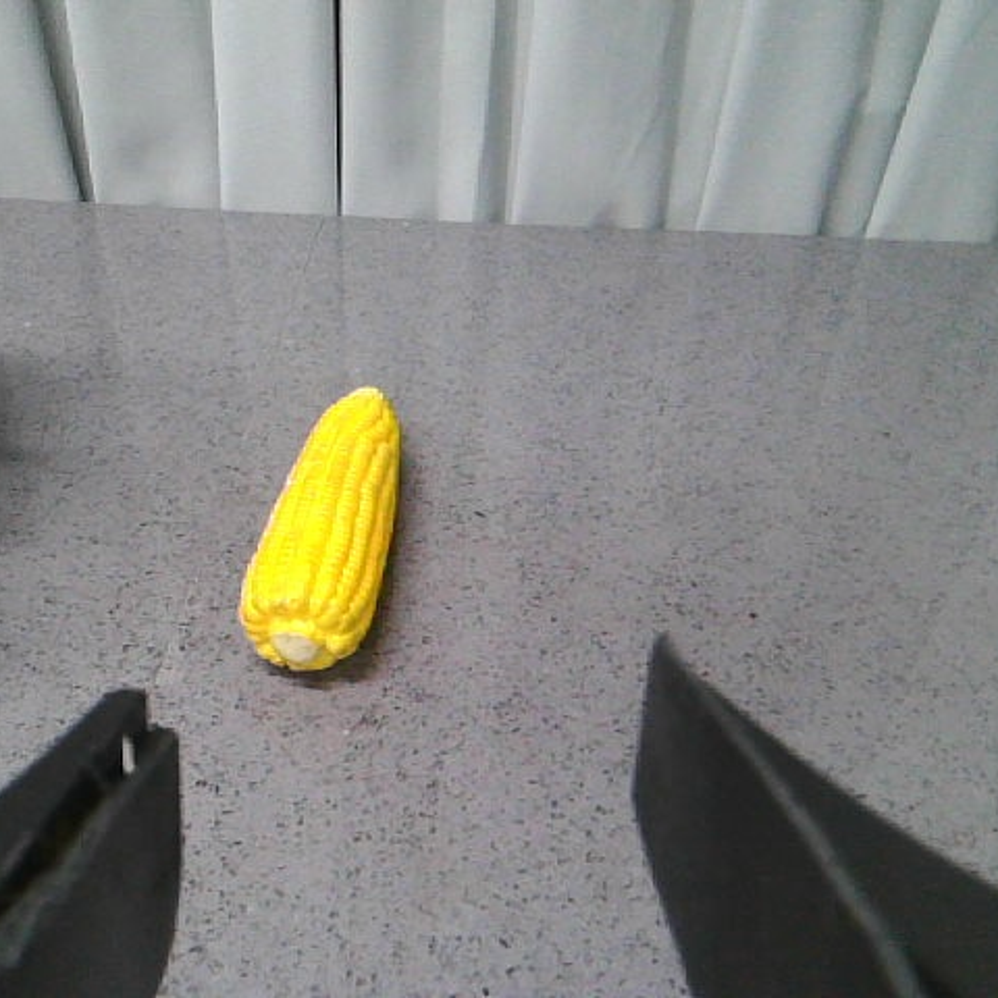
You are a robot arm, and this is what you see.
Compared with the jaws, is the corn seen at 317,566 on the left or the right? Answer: Left
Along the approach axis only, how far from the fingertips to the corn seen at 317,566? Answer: About 248mm
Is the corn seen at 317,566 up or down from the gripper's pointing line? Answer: Down
